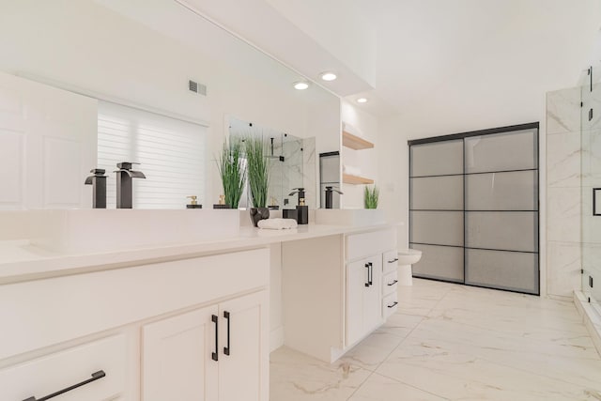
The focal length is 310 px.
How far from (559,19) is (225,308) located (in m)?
4.37

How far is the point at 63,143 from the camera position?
3.29 ft

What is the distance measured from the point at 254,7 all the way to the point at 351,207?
85.6 inches

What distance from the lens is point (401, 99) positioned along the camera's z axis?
3.89 meters

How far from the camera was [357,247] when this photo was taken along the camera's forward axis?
2.02m

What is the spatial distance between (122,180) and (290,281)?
140cm

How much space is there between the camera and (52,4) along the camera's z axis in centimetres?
101

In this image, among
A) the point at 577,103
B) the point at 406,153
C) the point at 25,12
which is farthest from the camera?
the point at 406,153

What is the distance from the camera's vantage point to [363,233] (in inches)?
82.7

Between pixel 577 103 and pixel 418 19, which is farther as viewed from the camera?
pixel 577 103

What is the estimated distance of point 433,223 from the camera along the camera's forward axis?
4.09m

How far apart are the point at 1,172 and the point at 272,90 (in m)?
1.43

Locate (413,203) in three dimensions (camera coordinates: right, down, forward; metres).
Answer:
(1.58, 0.04, 4.25)

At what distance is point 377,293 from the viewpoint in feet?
7.29

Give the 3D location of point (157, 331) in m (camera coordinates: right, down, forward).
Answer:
(-0.42, 0.39, 0.90)

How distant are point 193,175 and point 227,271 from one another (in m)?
0.52

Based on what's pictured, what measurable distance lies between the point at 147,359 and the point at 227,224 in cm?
52

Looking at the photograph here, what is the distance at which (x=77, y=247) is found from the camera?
2.69 ft

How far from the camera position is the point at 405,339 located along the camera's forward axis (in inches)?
91.5

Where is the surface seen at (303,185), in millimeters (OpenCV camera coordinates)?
(24, -111, 2258)

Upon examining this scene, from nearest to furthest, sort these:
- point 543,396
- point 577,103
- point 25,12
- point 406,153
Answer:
point 25,12, point 543,396, point 577,103, point 406,153

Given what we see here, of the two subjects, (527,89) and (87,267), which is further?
(527,89)

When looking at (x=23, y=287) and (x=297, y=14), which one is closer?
(x=23, y=287)
